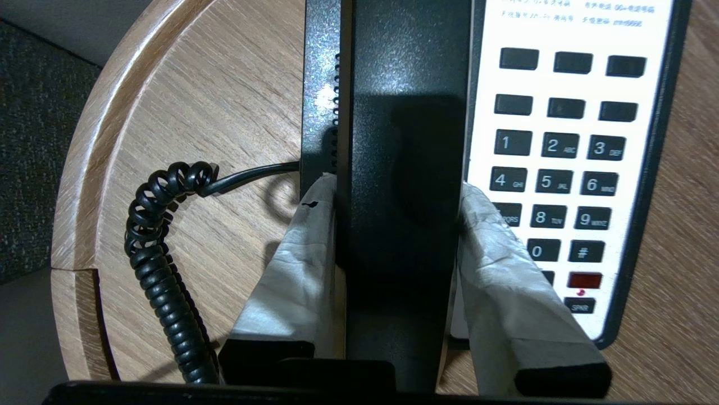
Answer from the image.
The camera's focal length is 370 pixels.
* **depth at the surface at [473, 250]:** 10.9 centimetres
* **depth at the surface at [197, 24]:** 18.5 centimetres
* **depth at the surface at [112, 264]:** 18.8 centimetres
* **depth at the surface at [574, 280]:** 16.6 centimetres
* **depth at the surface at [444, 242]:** 12.0 centimetres
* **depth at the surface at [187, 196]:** 18.5 centimetres
